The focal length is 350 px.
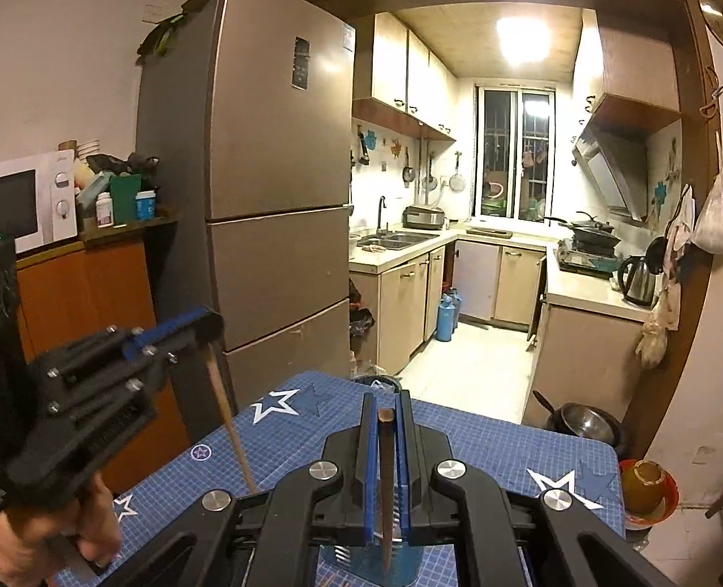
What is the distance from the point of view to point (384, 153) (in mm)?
2632

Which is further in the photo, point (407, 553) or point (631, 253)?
point (631, 253)

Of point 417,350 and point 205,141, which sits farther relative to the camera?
point 417,350

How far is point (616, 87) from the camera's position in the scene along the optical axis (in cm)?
91.4

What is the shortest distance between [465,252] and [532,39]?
1822mm

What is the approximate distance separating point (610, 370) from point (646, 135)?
1312 millimetres

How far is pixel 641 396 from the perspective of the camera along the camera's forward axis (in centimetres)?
108.1

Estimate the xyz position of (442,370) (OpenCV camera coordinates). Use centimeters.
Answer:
(53.7, 51.2, 223.7)

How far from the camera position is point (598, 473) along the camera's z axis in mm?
465

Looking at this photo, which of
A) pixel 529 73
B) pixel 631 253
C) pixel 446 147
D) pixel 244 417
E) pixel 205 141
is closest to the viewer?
pixel 244 417

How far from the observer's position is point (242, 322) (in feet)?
2.98

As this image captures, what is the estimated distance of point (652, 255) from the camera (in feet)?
3.04

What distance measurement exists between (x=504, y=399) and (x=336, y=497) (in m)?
2.08

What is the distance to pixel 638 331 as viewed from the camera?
1099 mm

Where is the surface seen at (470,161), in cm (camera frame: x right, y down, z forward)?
(101.5, -126.1, 302.2)

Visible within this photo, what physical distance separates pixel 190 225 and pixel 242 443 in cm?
57.2

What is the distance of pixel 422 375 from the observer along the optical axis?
218.6 cm
